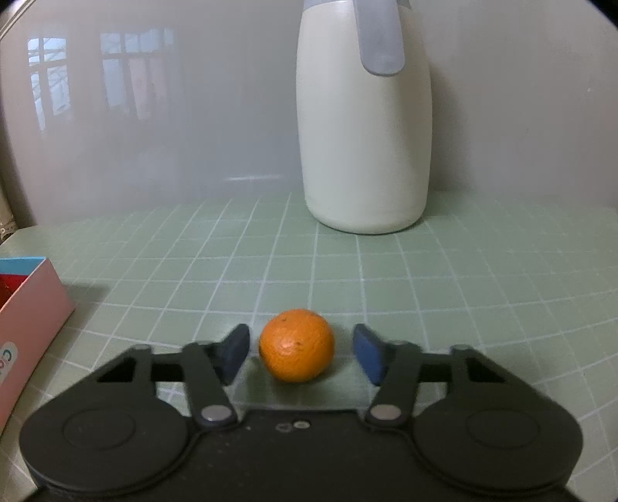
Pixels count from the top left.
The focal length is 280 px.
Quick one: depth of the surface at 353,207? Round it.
24 cm
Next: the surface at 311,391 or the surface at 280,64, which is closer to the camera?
the surface at 311,391
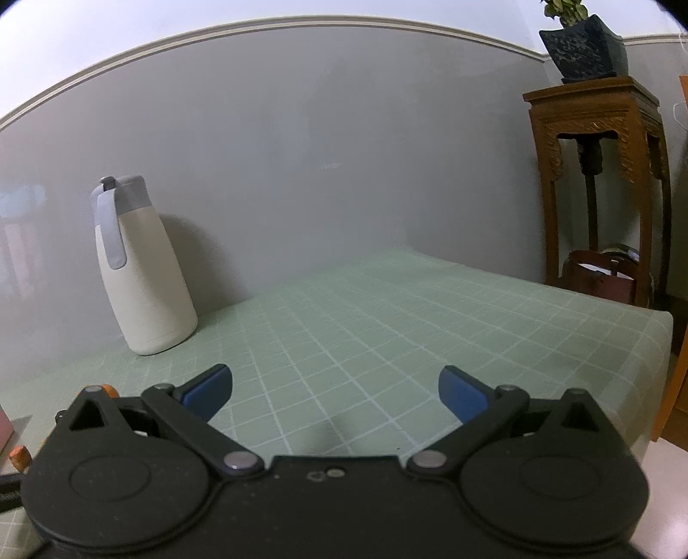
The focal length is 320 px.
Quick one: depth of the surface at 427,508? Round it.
4 cm
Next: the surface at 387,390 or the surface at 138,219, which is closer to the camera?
the surface at 387,390
